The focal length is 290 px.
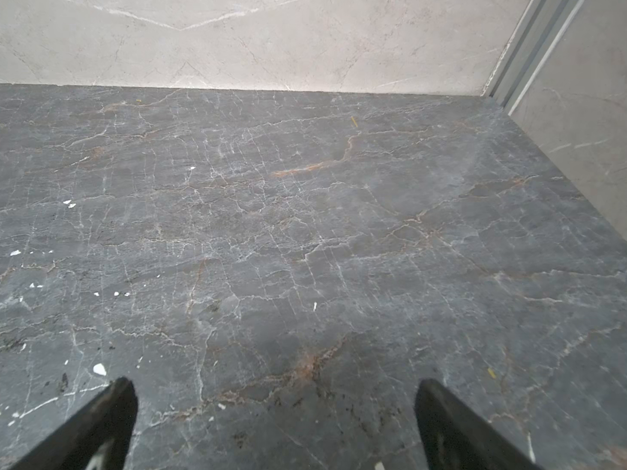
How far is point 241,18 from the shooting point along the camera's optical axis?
13.61 inches

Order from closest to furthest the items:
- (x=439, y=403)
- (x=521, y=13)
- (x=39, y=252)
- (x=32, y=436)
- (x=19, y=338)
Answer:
1. (x=439, y=403)
2. (x=32, y=436)
3. (x=19, y=338)
4. (x=39, y=252)
5. (x=521, y=13)

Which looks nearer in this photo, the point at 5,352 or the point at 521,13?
the point at 5,352

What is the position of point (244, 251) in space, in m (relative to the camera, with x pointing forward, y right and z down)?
(0.219, -0.055, 0.012)

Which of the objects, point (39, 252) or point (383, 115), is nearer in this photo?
point (39, 252)

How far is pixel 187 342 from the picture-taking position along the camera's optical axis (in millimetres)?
173

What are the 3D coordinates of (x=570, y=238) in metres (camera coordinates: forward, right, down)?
(0.267, 0.208, 0.002)

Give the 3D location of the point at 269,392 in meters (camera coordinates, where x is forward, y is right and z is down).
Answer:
(0.164, -0.026, 0.084)

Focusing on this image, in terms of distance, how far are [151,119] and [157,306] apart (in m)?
0.233

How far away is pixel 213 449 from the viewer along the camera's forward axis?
14.4 centimetres

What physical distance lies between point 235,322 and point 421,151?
0.257 meters

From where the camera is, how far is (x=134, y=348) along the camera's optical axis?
166 mm

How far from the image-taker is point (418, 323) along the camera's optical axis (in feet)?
0.664

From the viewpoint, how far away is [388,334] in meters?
0.195

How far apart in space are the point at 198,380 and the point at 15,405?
9.8 centimetres

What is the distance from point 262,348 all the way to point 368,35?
382mm

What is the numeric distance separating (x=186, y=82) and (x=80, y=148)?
174mm

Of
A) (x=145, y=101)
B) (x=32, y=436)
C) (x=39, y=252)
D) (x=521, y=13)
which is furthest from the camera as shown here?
(x=521, y=13)

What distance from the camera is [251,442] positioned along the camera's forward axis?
149 millimetres

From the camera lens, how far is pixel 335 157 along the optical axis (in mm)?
304

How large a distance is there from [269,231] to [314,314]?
7.5 cm

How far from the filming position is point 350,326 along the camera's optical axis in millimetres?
194
